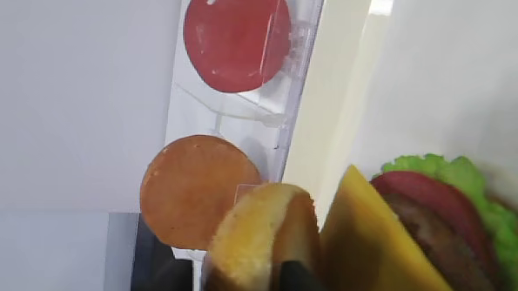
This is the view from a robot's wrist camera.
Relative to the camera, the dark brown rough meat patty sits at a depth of 13 centimetres.
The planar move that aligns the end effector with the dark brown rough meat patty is 6 centimetres to the right and 0 centimetres up.
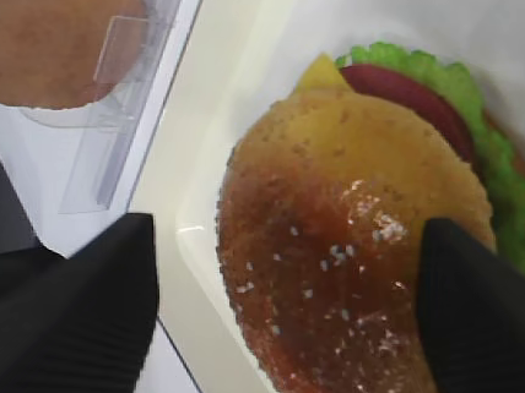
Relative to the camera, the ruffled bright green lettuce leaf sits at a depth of 16 centimetres.
